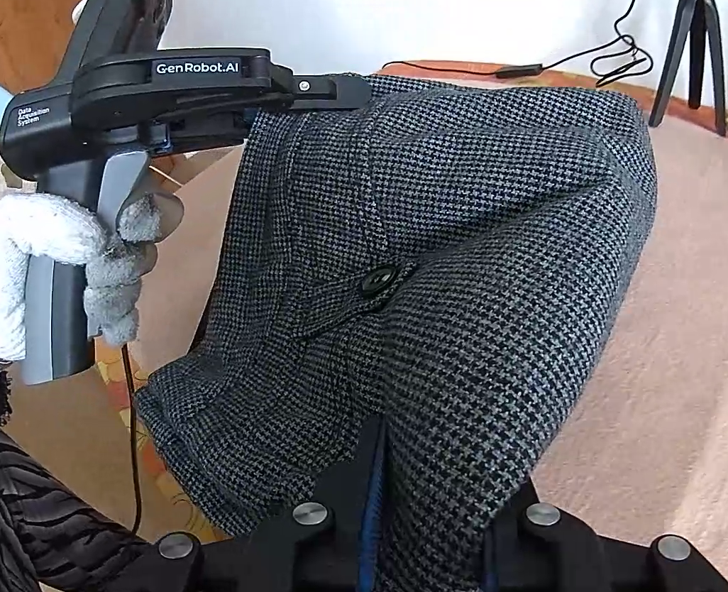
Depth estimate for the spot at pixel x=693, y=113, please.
14.2 inches
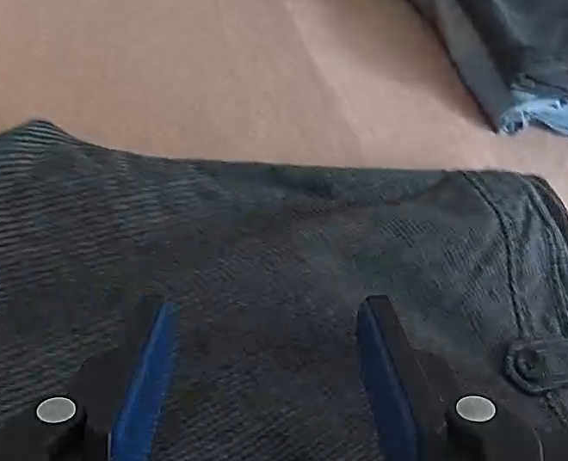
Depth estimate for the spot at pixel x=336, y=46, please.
14.7 inches
